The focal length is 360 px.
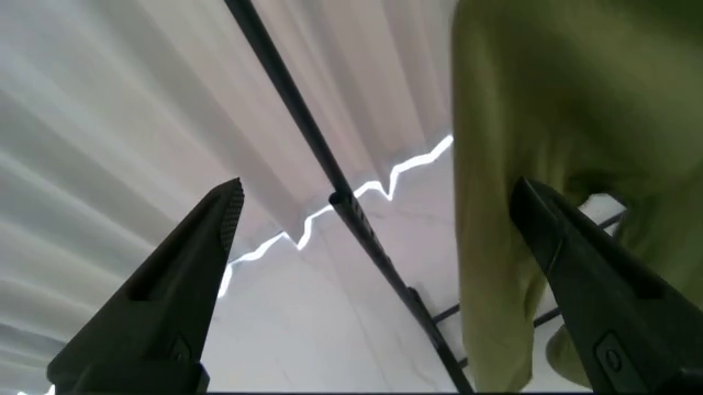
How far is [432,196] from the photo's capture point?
1.38 m

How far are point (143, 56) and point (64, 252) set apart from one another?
693mm

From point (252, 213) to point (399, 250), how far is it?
0.59 meters

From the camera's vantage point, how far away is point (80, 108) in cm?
93.3

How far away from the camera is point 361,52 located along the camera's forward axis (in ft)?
3.69

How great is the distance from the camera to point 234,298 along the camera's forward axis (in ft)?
4.71

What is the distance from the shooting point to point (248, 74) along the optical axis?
1049mm

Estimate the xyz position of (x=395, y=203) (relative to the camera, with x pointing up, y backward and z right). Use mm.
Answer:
(-11, -1423, 191)

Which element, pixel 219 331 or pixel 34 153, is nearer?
pixel 34 153

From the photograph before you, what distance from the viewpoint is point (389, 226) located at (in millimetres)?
1369

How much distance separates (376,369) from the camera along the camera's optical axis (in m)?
1.07

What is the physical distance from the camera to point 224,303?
1.44 metres

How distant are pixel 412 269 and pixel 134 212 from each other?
955 millimetres

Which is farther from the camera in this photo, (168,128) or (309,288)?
(309,288)

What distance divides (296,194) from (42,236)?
81.6cm

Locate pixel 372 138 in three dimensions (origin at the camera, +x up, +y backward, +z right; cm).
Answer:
(23.4, -133.8, 9.3)

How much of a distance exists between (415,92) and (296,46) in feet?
1.57

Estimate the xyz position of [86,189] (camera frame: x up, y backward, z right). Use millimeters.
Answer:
(35, -1043, -777)

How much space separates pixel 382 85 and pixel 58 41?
895 millimetres

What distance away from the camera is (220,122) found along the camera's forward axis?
43.55 inches

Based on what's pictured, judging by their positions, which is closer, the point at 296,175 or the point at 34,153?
the point at 34,153
